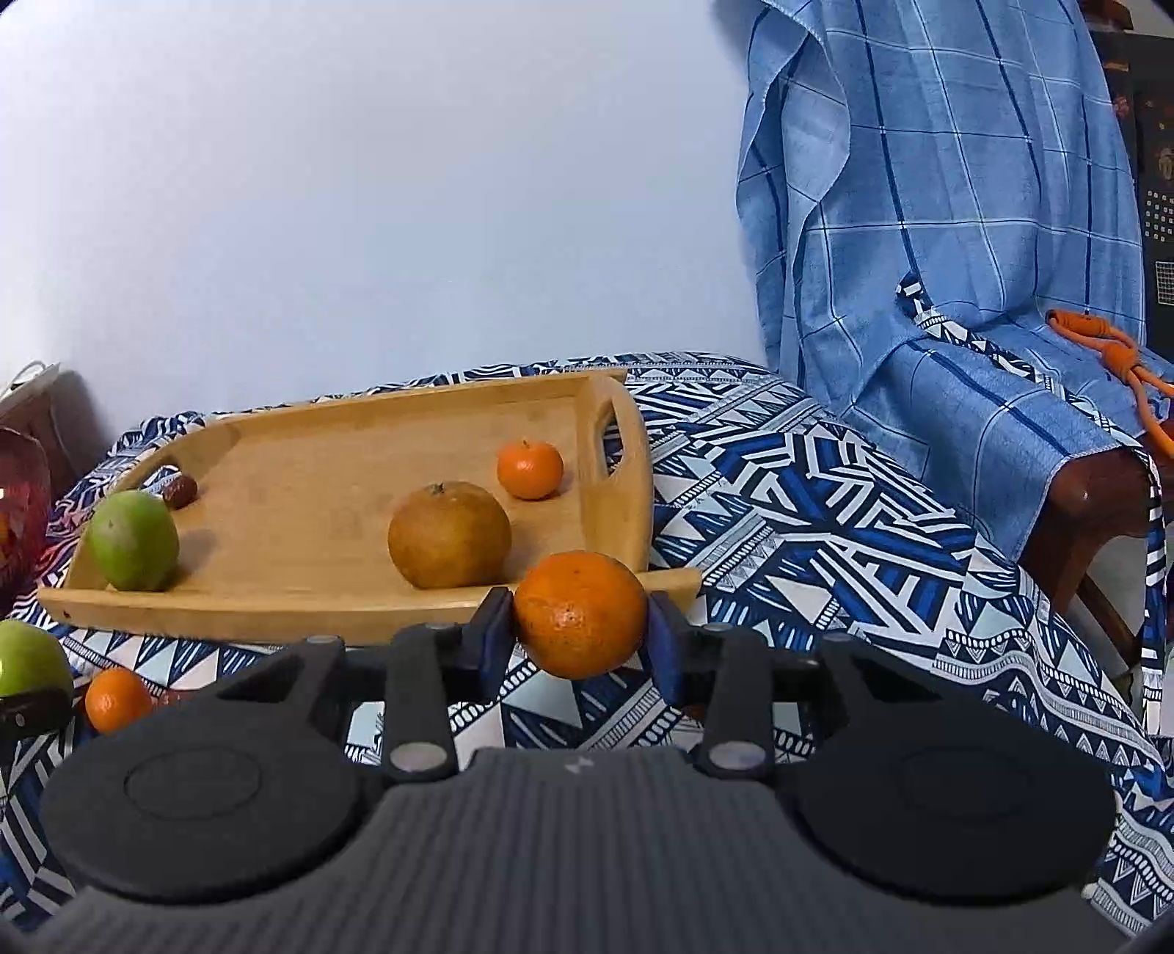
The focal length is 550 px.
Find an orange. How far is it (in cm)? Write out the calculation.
Position in the image: (580, 607)
Edges: (519, 626), (645, 601)
Span in pixels = sqrt((645 - 519)**2 + (626 - 601)**2) = 128 px
Real span ~ 3.1 cm
Depth = focal length * real span / span in pixels = 550 * 3.1 / 128 = 13.3 cm
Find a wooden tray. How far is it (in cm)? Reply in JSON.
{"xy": [283, 538], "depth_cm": 27.8}
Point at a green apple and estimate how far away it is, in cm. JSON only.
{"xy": [132, 538], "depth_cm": 21.2}
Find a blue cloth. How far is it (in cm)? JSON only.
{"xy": [939, 140], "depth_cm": 43.0}
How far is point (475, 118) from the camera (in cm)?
49.1
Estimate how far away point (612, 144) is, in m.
0.525
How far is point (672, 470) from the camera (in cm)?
33.5
